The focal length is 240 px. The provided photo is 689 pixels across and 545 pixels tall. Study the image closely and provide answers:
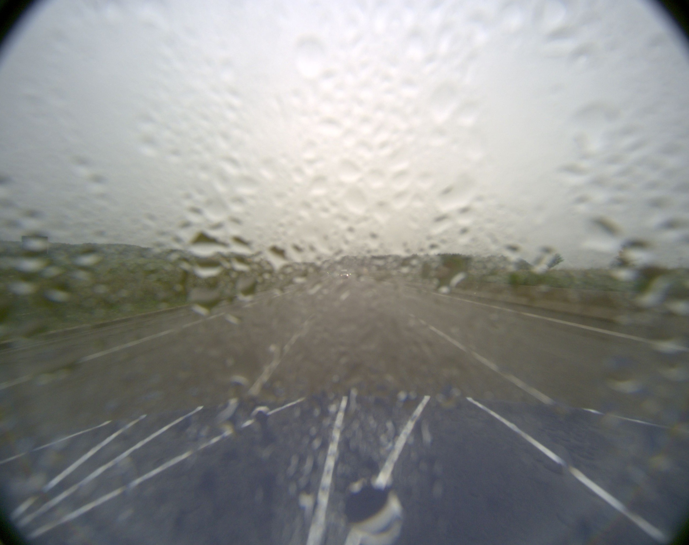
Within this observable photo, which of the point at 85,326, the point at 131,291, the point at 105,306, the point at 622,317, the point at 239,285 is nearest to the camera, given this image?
the point at 622,317

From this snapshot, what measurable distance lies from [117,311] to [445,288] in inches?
758

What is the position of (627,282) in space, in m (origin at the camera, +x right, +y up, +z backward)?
(7.84, -0.21, -6.72)

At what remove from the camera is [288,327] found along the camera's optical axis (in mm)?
7581

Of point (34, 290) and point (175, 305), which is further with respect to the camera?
point (175, 305)

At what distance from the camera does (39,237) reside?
79.8ft

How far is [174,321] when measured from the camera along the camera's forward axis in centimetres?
924

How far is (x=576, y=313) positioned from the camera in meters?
7.52

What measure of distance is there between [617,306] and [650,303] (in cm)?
75

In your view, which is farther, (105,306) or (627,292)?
(105,306)

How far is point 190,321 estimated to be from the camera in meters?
9.17

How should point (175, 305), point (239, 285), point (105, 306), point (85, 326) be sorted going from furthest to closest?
point (239, 285), point (175, 305), point (105, 306), point (85, 326)

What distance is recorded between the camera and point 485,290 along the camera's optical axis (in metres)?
12.7

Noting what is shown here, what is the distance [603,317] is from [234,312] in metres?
13.0

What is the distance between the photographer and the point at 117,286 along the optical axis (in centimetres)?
1251

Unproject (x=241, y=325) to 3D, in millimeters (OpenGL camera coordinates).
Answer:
(-3509, -1690, -8142)

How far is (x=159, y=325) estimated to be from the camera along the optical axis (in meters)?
8.58

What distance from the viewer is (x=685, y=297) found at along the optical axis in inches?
216

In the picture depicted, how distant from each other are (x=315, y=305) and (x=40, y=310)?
34.8 feet

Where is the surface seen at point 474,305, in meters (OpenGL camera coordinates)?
(5.92, -1.40, -11.14)

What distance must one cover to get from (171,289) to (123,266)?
3.69 metres

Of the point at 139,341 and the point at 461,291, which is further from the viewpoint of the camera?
the point at 461,291

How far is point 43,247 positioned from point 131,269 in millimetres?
18143
